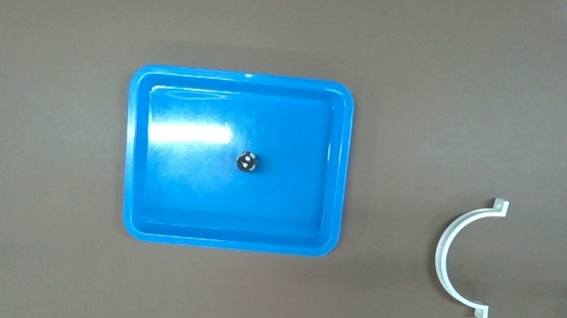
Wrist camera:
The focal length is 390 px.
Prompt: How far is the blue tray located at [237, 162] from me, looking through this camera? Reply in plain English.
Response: In this image, the depth of the blue tray located at [237, 162] is roughly 56.9 centimetres.

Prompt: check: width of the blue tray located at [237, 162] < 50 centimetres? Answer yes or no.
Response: yes

